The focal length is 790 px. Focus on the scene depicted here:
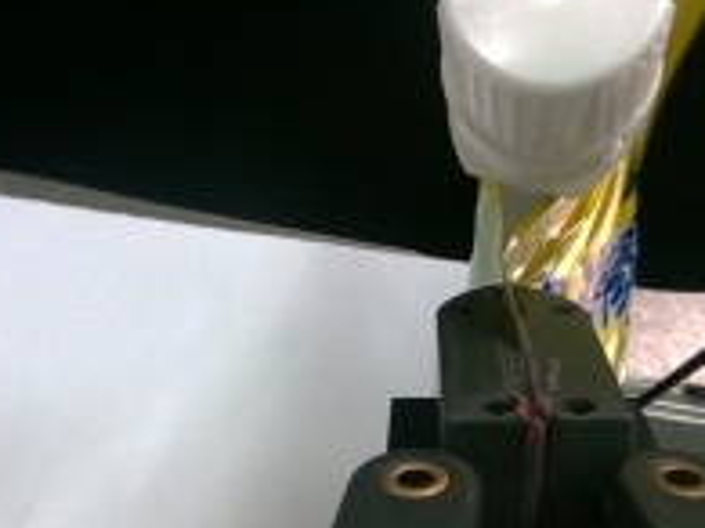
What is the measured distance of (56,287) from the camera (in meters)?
0.363

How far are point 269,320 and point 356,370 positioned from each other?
0.049m

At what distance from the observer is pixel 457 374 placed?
0.092 meters

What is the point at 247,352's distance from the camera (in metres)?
0.342

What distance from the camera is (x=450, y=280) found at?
1.346 feet

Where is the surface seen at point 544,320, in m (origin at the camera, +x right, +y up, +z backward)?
(0.027, -0.008, -0.108)

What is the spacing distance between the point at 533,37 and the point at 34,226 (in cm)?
35.6

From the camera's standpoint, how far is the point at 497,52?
0.091 m

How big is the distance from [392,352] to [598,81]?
0.896 feet

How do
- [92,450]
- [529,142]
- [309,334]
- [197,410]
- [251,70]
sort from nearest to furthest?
[529,142] < [92,450] < [197,410] < [309,334] < [251,70]

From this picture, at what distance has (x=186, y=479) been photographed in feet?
0.926

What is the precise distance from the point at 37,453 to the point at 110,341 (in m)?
0.064

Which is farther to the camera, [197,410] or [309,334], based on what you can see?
[309,334]

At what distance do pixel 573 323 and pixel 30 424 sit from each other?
0.246 m

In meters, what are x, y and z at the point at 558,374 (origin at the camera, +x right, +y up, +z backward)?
(0.024, -0.013, -0.090)

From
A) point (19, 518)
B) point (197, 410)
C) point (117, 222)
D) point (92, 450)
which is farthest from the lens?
point (117, 222)

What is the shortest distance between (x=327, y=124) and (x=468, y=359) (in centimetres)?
51.7

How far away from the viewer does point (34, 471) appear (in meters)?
0.278

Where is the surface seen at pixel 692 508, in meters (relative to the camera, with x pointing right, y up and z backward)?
(0.031, -0.022, -0.067)

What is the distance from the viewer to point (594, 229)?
13.1cm

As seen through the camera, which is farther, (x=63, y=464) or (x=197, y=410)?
(x=197, y=410)

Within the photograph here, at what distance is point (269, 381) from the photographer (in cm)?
33.0

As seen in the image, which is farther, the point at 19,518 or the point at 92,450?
the point at 92,450
